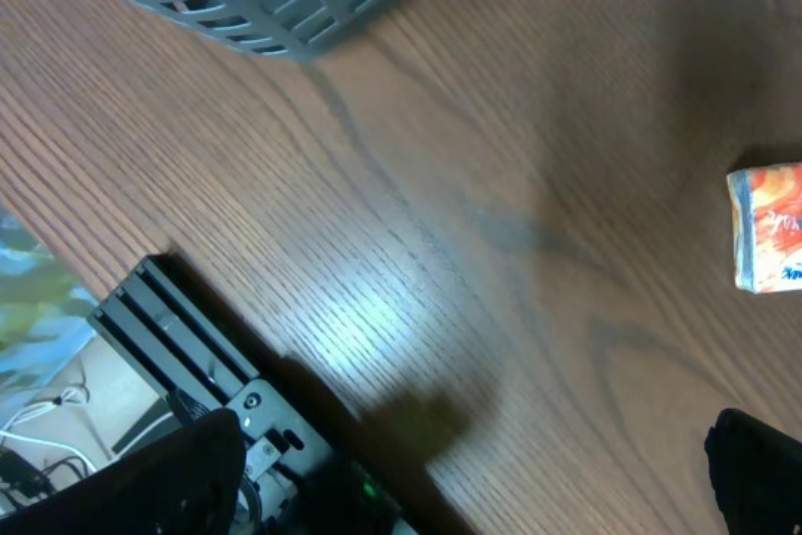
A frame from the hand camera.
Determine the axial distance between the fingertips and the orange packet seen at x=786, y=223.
7.2 inches
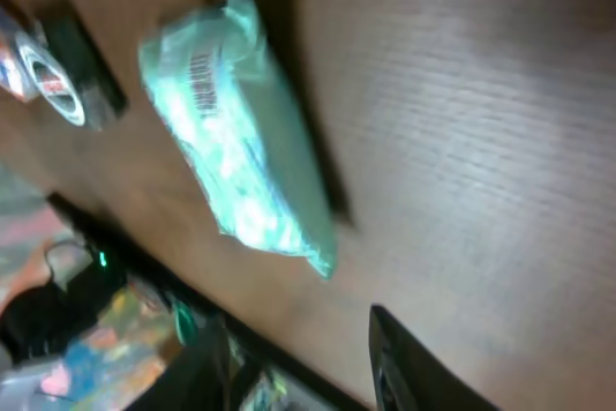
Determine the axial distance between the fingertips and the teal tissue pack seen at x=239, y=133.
2.6 inches
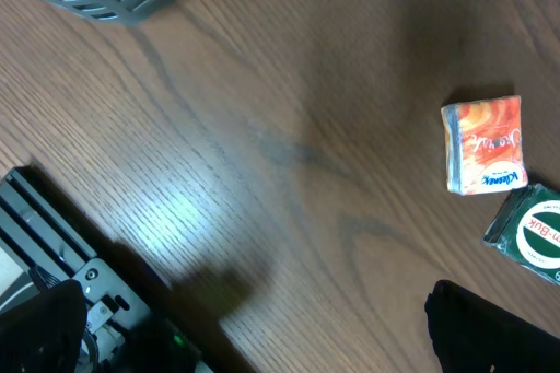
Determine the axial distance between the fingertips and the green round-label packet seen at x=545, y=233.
6.4 inches
